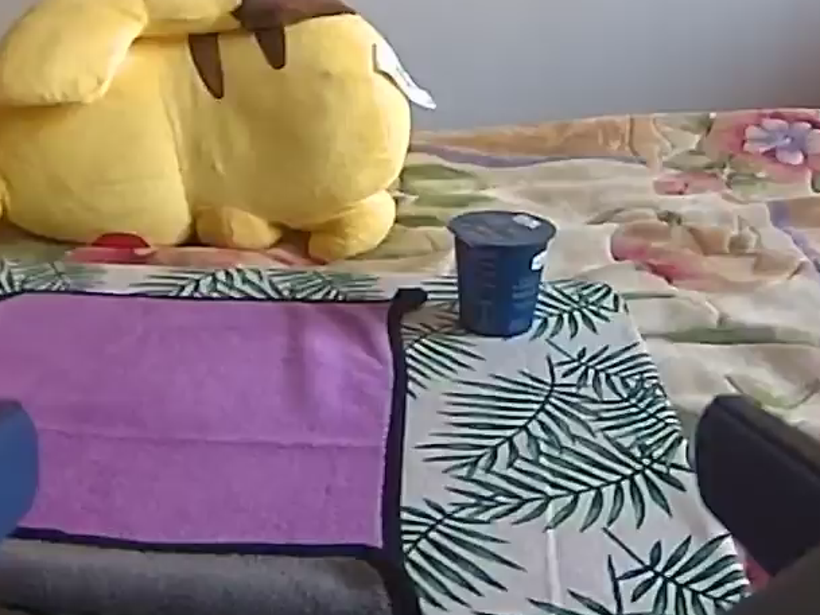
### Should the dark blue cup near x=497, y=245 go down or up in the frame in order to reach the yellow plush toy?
Up.

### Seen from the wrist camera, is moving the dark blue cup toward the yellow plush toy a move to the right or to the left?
Left.

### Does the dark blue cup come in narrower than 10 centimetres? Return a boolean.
True

